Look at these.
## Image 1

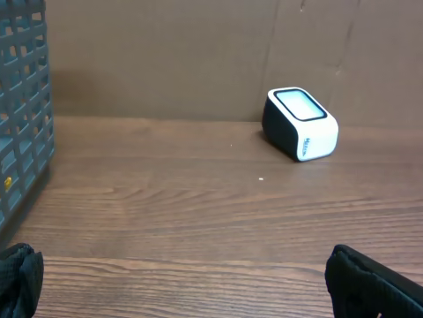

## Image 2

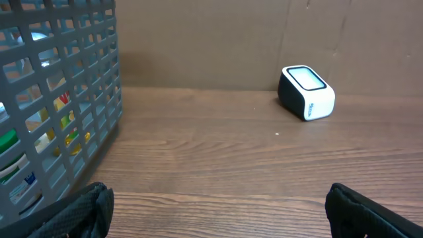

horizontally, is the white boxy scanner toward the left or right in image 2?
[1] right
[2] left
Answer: 1
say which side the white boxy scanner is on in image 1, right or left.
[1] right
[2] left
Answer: 1
